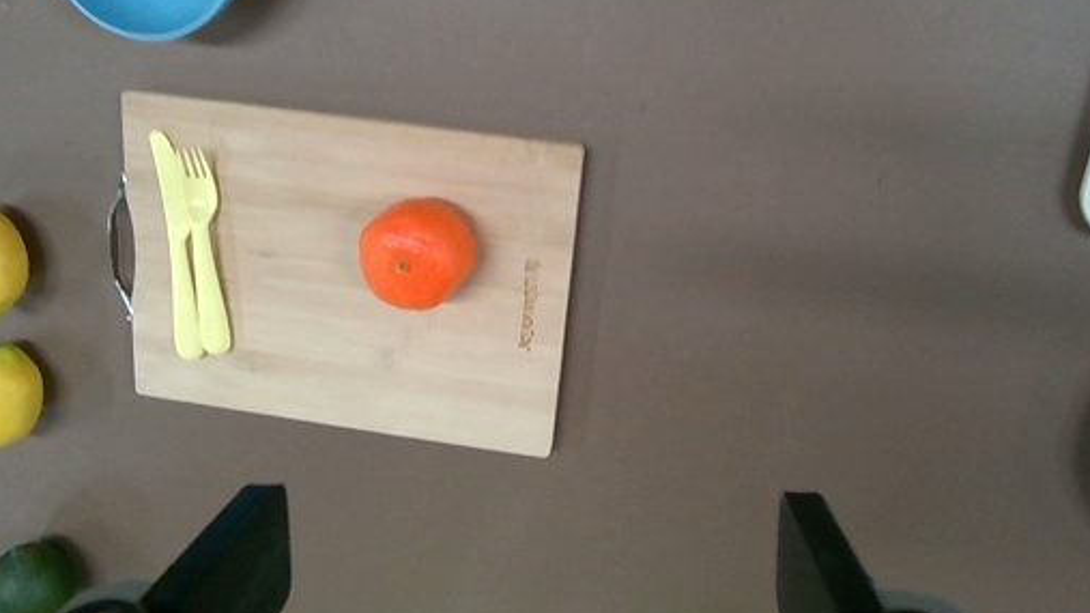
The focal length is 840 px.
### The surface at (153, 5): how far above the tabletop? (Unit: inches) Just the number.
1.0

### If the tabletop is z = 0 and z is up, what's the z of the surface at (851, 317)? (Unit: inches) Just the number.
0.0

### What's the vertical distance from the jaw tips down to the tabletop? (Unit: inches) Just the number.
16.7

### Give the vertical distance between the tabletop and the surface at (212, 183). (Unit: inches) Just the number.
0.7

